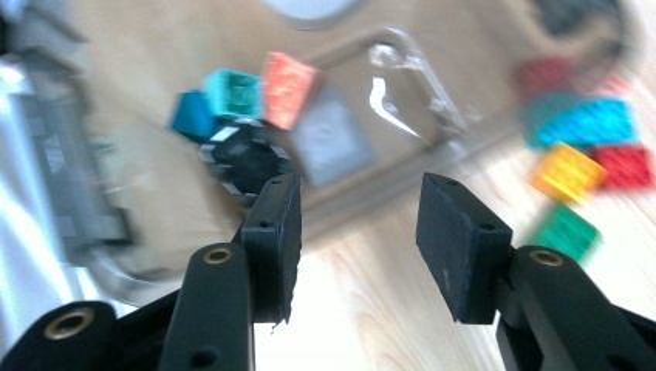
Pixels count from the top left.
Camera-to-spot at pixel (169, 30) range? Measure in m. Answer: 0.294 m.
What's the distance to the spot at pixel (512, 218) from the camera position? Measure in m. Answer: 0.245 m.
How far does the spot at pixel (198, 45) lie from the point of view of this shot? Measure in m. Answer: 0.289 m.
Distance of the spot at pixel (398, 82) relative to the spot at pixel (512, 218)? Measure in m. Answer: 0.136 m.
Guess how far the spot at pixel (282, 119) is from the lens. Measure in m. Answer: 0.258 m.
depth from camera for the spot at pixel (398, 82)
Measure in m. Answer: 0.271 m.
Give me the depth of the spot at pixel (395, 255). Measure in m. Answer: 0.244 m.
